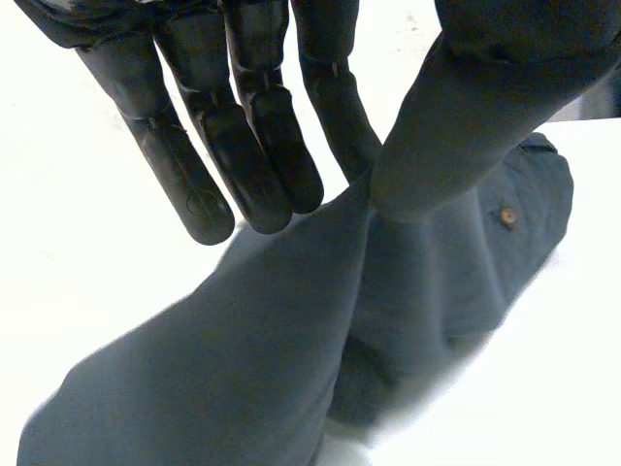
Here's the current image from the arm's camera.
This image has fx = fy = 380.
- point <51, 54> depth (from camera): 22.3 inches
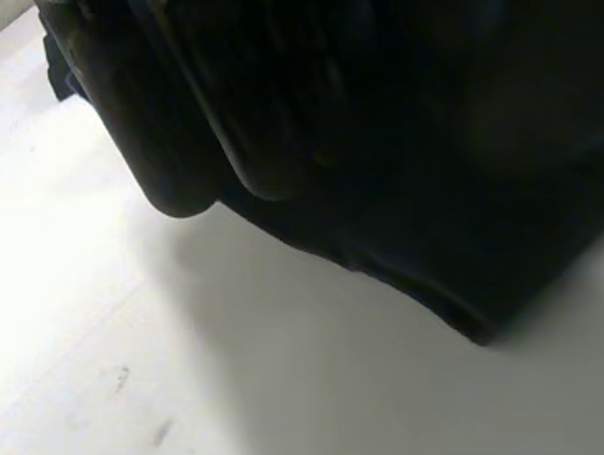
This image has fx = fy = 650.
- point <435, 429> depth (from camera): 4.2 inches
